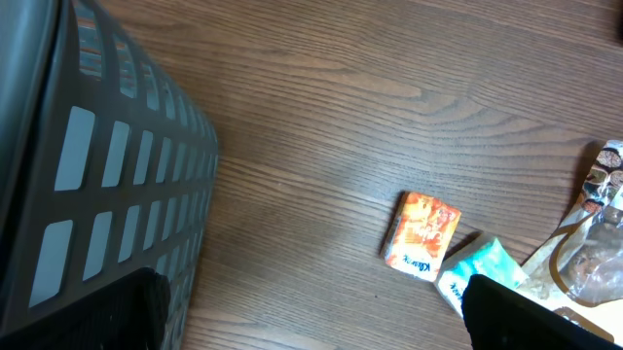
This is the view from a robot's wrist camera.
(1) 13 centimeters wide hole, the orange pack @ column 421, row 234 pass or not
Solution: Yes.
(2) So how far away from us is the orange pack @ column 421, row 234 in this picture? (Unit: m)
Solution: Somewhere near 0.304 meters.
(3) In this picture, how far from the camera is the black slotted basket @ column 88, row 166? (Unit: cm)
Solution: 11.0 centimeters or so.
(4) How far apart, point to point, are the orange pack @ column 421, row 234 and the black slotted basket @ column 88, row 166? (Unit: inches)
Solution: It's about 10.8 inches.
